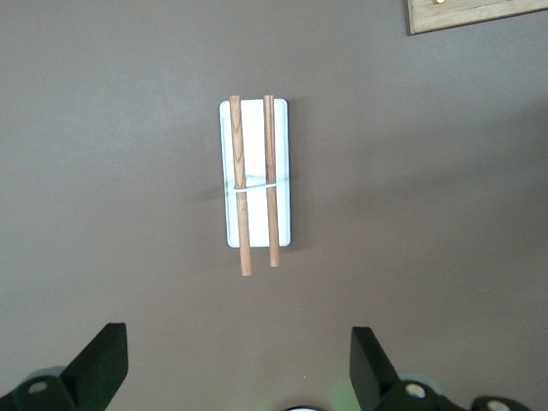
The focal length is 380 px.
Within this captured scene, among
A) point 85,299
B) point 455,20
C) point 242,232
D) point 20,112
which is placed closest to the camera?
point 242,232

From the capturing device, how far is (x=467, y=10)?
1.833 feet

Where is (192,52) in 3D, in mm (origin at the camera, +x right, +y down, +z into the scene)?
(-127, -238, 583)

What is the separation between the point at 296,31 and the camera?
57.7 cm

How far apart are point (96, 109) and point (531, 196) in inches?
28.52

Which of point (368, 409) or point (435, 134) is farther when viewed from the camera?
point (435, 134)

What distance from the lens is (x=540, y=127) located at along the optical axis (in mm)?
607

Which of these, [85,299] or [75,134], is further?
[85,299]

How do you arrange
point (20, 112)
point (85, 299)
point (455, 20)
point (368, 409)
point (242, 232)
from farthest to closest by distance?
point (85, 299) > point (20, 112) > point (455, 20) > point (242, 232) > point (368, 409)

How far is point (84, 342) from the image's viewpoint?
0.69m

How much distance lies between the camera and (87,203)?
0.63 metres

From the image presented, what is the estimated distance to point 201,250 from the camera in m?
0.65

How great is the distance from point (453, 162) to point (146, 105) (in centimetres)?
50.4

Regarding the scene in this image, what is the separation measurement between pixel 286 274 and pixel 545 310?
459 millimetres

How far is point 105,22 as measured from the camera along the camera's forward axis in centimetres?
57.3

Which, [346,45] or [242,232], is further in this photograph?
[346,45]

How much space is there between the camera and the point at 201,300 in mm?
672

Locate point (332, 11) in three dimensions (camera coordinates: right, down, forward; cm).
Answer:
(8.7, -29.3, 57.1)

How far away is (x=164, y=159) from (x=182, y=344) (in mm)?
341

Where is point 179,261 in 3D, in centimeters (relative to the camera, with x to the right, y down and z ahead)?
(-16.5, 9.8, 65.7)

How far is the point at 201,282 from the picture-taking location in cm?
66.5

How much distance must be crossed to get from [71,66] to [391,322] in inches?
27.07

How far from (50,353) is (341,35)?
75.9cm
